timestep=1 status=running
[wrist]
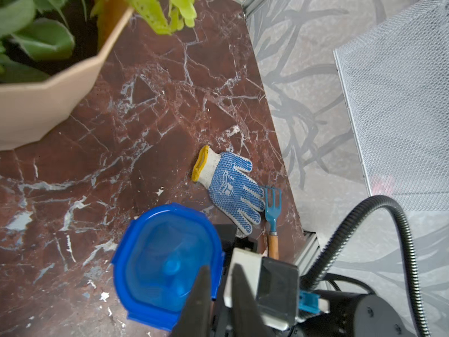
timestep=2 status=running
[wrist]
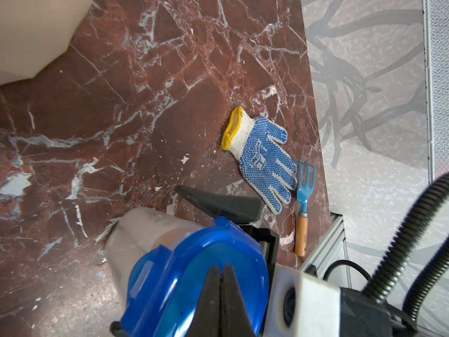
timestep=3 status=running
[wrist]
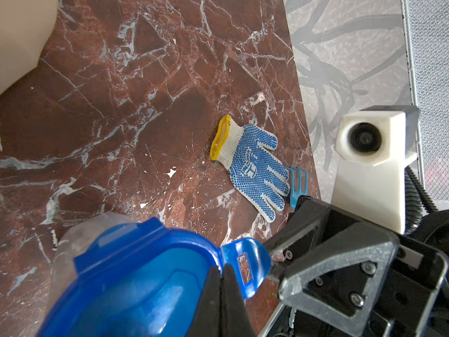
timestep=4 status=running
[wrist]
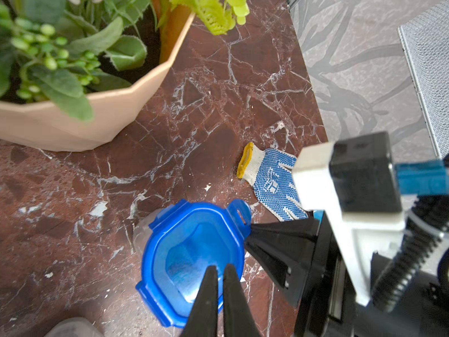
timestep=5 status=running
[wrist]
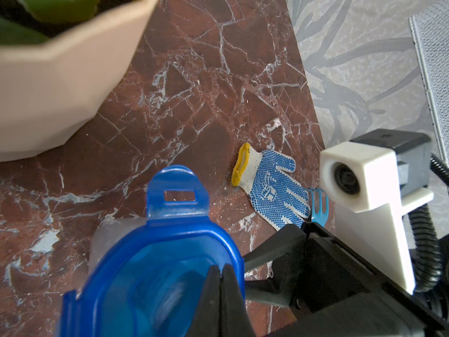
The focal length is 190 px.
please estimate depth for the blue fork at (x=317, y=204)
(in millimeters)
425
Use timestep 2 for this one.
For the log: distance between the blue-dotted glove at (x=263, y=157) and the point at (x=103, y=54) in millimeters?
270
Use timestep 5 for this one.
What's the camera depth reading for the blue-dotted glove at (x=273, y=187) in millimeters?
355
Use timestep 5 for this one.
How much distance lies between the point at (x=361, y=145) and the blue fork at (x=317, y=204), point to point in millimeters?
354
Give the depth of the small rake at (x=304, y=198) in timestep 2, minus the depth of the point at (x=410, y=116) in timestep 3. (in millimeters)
300
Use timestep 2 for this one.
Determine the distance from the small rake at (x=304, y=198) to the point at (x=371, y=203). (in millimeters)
275
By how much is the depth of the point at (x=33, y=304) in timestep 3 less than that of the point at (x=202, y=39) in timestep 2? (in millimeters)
117
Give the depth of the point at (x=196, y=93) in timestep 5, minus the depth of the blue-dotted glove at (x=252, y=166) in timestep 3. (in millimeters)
-50
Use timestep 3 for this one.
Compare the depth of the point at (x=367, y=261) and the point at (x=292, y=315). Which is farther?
point at (x=292, y=315)
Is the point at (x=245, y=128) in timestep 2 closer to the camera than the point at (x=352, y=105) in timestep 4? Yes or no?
yes
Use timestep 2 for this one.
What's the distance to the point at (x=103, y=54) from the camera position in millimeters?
192
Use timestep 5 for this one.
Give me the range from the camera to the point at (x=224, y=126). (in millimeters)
310
